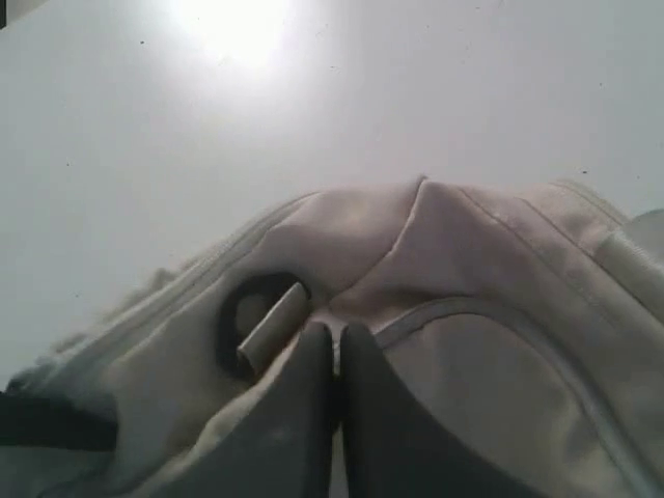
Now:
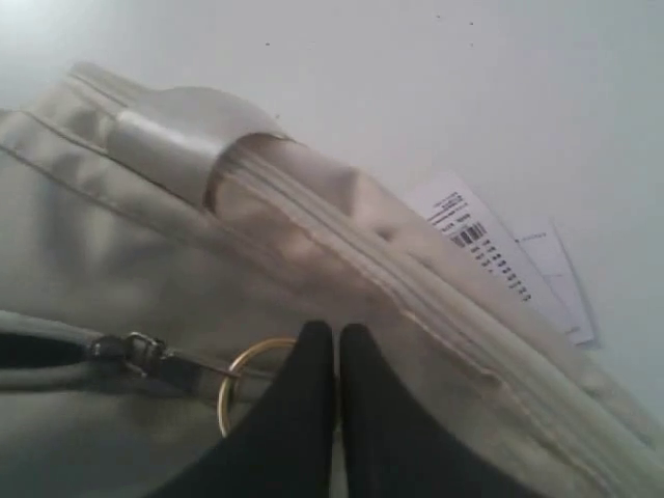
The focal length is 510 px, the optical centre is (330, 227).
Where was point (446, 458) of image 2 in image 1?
on the gripper
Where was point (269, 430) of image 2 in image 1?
on the gripper
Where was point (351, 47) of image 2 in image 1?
out of view
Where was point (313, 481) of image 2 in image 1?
on the gripper
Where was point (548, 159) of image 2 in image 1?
out of view
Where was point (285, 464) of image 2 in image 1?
on the gripper
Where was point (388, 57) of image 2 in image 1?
out of view
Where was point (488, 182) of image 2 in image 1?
out of view
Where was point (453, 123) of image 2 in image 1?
out of view
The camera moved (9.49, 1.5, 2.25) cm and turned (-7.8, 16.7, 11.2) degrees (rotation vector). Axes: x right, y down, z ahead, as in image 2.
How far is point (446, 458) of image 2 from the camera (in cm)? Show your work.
In image 1: it moves with the camera, so can't triangulate
Depth ≈ 6.8 cm
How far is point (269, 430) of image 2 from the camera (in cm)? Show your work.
In image 1: it moves with the camera, so can't triangulate
Depth ≈ 7.5 cm
